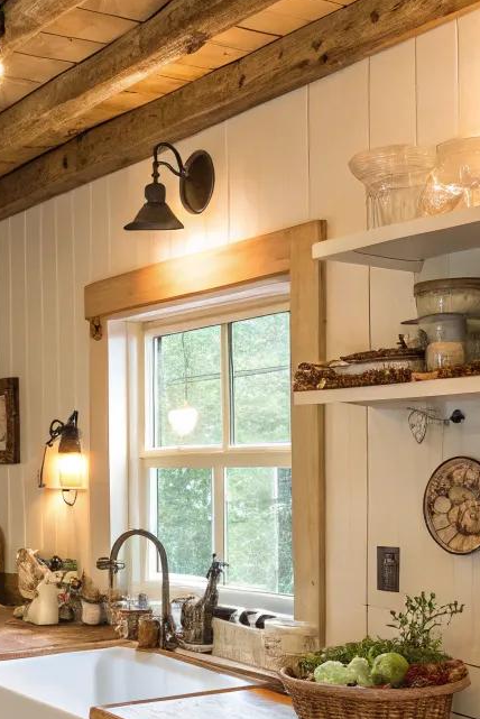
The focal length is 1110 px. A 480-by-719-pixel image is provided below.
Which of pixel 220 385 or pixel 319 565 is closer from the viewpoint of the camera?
pixel 319 565

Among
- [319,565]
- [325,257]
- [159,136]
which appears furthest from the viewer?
[159,136]

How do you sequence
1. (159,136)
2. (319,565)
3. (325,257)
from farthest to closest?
1. (159,136)
2. (319,565)
3. (325,257)

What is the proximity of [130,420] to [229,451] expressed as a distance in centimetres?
53

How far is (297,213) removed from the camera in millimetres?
2913

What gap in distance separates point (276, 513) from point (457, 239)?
3.65 feet

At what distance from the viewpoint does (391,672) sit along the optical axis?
2.14m

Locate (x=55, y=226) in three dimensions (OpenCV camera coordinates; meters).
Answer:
(-0.66, -0.47, 3.98)

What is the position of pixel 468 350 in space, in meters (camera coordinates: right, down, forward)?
(0.44, -0.01, 2.24)

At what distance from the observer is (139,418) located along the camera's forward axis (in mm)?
3680

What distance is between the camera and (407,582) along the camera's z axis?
2.52 meters

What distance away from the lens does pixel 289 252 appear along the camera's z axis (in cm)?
289

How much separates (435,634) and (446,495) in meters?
0.31

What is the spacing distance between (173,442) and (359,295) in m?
1.07

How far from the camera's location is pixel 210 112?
3143mm

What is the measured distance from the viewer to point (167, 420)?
3.60m

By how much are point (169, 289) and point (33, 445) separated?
108cm

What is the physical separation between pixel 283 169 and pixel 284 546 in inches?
39.7

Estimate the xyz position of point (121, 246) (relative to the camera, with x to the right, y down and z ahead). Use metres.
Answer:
(-0.38, -0.35, 3.60)

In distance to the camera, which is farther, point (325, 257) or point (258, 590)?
point (258, 590)

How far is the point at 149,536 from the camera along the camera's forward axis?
3191 mm

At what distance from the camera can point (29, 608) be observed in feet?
11.9

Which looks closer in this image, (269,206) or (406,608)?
(406,608)
